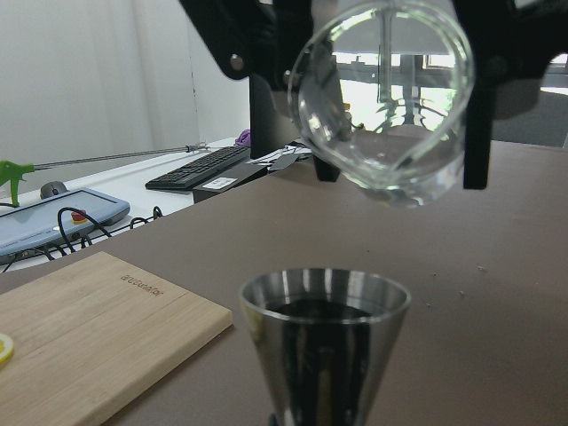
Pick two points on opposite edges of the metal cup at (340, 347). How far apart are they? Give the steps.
True size ≈ 3.9 cm
Endpoints: (254, 347), (394, 347)
Size in the image = 394 − 254 = 140 px
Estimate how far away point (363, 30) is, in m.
0.105
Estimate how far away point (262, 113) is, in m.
0.908
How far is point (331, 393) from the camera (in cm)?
10.8
